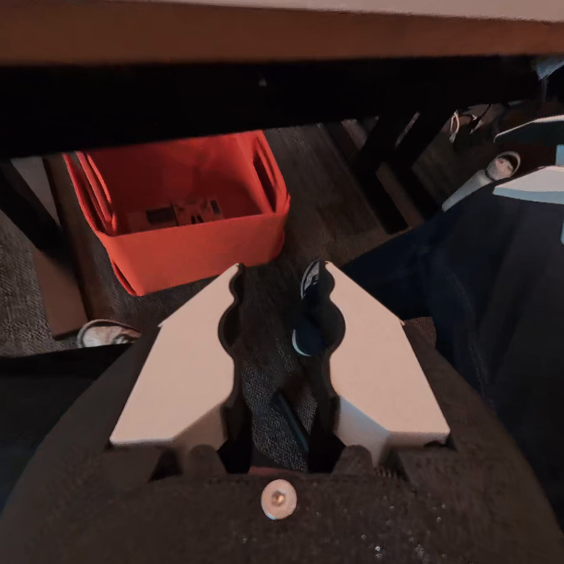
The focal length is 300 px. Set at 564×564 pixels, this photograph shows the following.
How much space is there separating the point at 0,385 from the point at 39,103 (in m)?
0.20

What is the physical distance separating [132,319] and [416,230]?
2.216 ft

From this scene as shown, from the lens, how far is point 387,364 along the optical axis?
0.260 feet

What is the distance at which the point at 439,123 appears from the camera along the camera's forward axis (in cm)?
105.0

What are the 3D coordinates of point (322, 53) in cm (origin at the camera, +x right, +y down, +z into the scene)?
(3.2, -17.7, 23.8)

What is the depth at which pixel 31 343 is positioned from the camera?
26.71 inches

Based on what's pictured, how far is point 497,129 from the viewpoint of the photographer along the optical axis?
1359 millimetres

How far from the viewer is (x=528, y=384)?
0.28 m

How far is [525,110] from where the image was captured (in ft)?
4.29

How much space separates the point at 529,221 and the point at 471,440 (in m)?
0.37

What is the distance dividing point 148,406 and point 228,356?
0.074 ft

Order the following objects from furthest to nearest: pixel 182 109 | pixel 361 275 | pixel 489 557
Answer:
1. pixel 361 275
2. pixel 182 109
3. pixel 489 557

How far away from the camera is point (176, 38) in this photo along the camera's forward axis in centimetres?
18.9

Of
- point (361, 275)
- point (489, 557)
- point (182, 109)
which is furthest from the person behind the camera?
point (361, 275)

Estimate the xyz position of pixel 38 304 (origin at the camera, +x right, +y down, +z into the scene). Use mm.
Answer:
(-578, 56, 717)

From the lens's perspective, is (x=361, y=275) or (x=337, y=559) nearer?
(x=337, y=559)

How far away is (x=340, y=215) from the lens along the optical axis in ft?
3.48

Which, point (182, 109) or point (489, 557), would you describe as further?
point (182, 109)

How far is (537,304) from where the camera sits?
11.77 inches

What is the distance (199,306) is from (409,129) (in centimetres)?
127.1

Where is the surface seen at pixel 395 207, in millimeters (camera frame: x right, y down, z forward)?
(421, -271, 1102)
